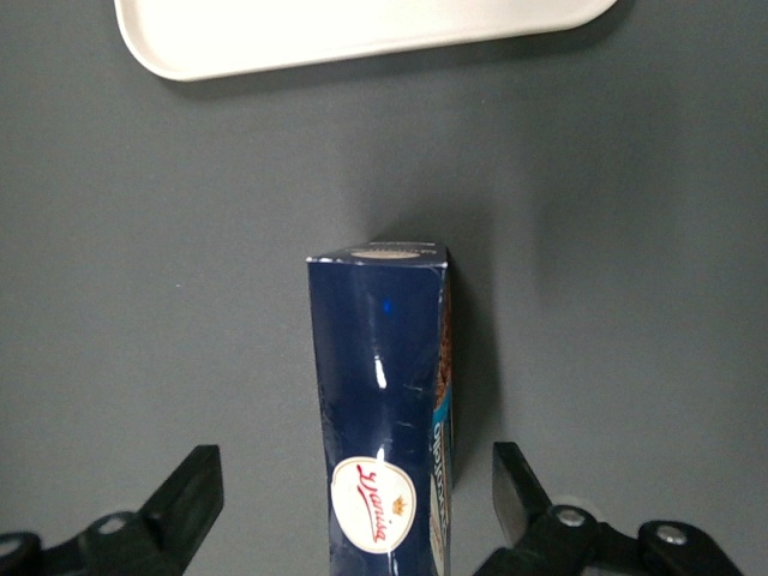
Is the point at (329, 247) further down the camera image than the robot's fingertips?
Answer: no
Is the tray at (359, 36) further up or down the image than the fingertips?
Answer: up
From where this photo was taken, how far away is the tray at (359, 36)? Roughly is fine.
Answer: 23cm
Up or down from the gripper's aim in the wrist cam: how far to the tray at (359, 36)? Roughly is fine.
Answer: up 17cm
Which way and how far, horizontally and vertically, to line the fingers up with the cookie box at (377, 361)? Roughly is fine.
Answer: right 1cm, then up 4cm
